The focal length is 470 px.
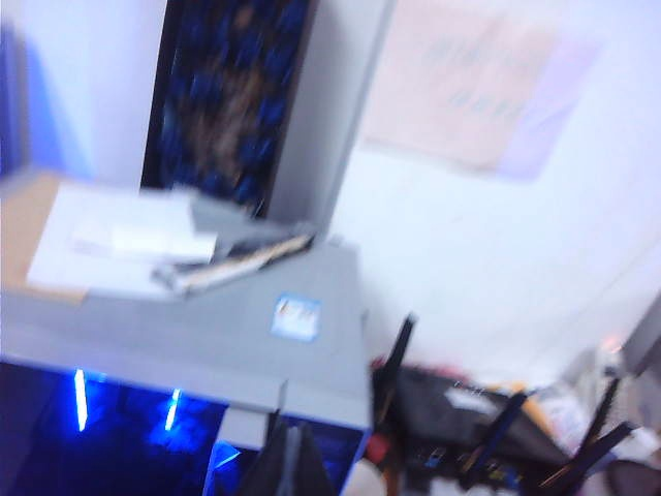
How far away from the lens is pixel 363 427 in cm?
39.0

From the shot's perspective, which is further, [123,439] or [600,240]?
[600,240]

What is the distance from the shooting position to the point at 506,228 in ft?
2.551

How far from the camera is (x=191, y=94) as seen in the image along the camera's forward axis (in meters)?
0.770

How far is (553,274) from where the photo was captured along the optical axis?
0.818 meters

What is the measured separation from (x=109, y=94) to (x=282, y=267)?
1.858 ft

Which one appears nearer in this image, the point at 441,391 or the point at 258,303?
the point at 258,303

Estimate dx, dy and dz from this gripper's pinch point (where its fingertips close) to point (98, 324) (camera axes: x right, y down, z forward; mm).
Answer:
(-194, 30, 308)

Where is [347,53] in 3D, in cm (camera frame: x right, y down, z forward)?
(2.0, -34.2, 83.5)

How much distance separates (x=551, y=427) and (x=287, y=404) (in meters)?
0.611

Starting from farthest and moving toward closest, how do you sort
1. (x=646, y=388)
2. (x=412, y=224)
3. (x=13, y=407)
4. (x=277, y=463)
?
(x=646, y=388)
(x=412, y=224)
(x=13, y=407)
(x=277, y=463)

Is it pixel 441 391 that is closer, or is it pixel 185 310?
pixel 185 310

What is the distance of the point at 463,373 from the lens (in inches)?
36.26

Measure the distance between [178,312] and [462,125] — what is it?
1.595ft

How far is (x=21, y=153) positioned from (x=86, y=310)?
2.248 feet

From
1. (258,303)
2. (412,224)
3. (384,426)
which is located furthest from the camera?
(412,224)

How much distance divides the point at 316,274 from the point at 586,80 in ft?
1.553

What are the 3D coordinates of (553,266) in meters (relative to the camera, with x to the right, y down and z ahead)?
(0.372, 0.034, 0.810)

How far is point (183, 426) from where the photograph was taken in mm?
389

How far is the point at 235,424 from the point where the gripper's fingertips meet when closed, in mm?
295

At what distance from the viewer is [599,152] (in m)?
0.716

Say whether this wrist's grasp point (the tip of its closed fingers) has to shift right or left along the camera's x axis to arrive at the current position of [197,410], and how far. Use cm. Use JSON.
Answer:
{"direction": "left", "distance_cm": 10.3}

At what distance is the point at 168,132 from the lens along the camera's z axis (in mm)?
779

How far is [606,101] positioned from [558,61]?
0.098 meters

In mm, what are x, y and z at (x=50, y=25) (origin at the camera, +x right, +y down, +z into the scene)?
(-503, -388, 824)

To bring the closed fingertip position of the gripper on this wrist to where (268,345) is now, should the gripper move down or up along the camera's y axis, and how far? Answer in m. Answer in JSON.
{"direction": "down", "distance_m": 0.055}

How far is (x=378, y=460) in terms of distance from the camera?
23.90 inches
